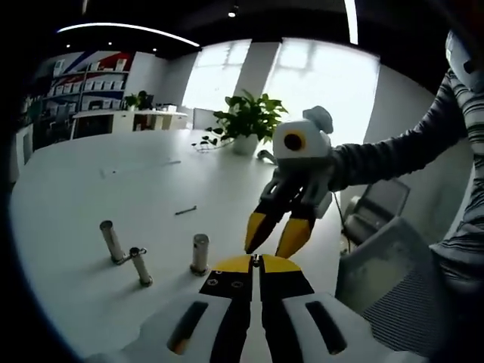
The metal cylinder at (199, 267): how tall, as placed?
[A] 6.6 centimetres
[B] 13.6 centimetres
A
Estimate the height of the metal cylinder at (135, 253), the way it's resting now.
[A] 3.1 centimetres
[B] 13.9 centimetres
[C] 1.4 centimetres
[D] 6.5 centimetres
D
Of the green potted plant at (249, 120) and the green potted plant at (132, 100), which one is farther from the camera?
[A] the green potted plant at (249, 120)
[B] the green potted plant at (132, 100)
B
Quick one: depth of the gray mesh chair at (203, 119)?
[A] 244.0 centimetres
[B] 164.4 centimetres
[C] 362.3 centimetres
B
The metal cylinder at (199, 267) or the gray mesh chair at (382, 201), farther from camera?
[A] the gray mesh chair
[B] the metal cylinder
A
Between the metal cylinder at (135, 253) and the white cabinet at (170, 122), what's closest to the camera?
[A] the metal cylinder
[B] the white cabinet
A
